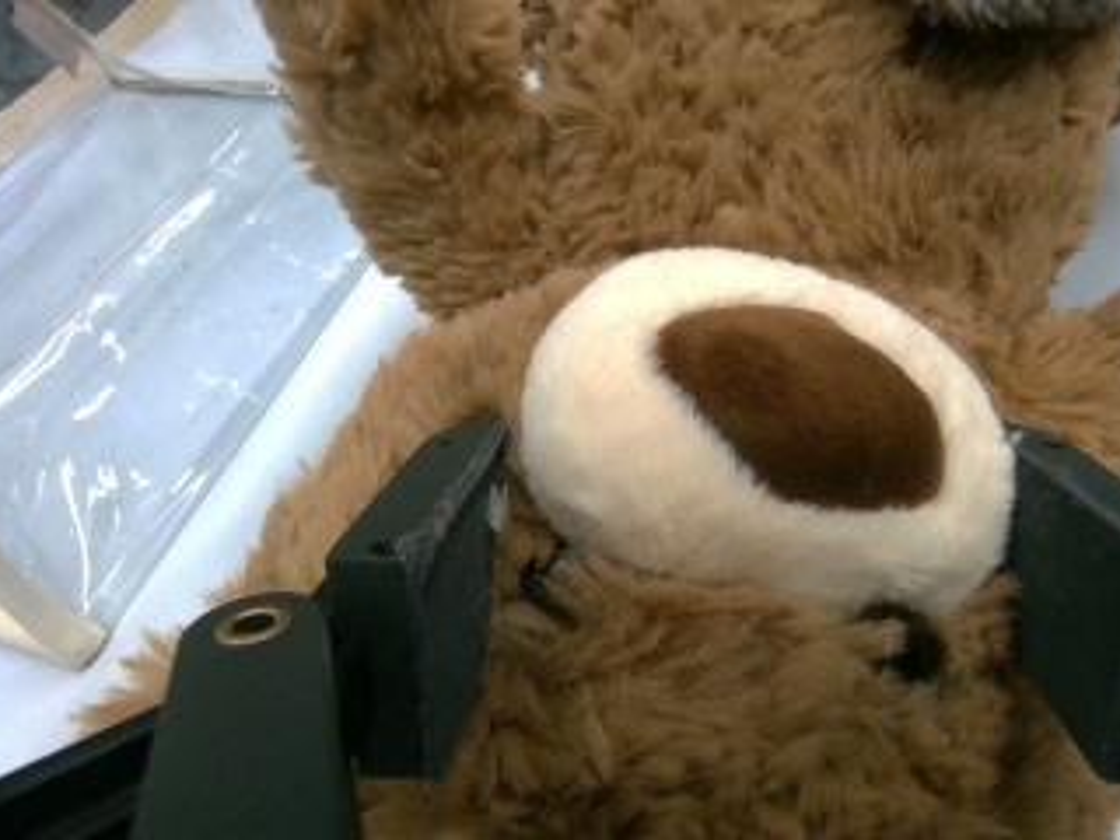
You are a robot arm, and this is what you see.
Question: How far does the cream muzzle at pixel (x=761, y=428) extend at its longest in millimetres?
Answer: The estimate for the length of the cream muzzle at pixel (x=761, y=428) is 60 millimetres.

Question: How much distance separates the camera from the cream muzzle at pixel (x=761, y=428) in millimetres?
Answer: The cream muzzle at pixel (x=761, y=428) has a depth from the camera of 86 millimetres.

